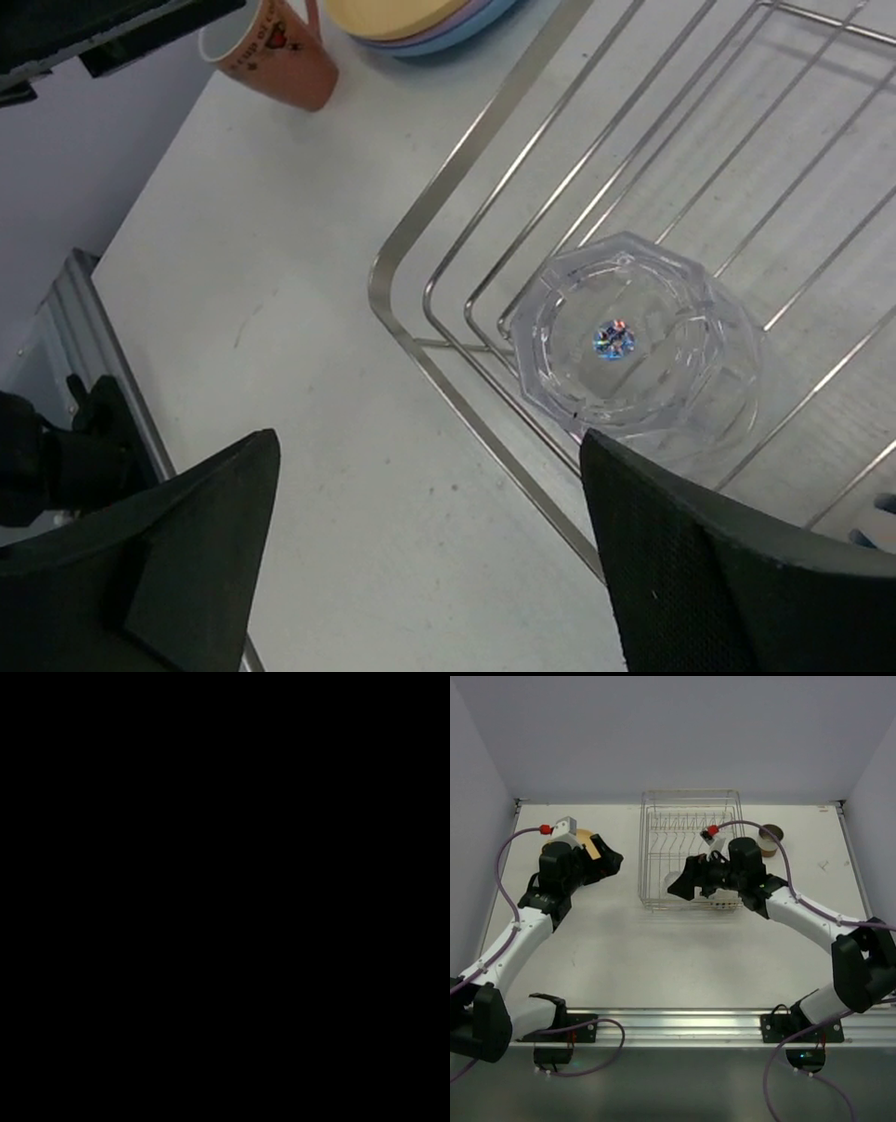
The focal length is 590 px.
Operator: From this vantage point, how far off is the pink mug at (283,56) (cm)? Digits only.
Robot: 41.2
Operator: In the photo, does the pink mug at (283,56) appear to the left of the hand? (Y/N)
Robot: Y
